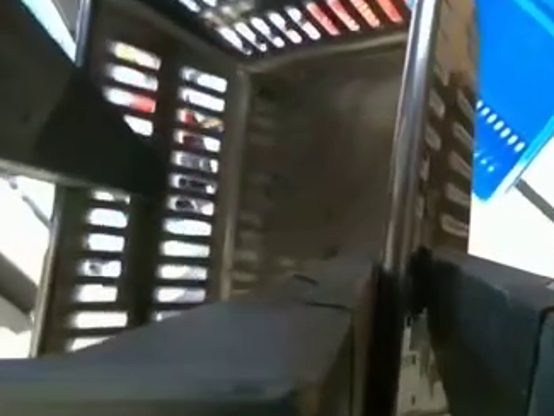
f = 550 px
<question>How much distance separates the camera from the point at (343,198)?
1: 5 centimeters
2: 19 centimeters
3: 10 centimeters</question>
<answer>2: 19 centimeters</answer>
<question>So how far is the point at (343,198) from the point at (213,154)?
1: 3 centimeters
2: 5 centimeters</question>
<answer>2: 5 centimeters</answer>
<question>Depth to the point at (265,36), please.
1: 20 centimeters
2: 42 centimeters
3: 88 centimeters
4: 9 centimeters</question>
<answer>1: 20 centimeters</answer>
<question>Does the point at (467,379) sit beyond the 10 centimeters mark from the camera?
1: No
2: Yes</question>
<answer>1: No</answer>
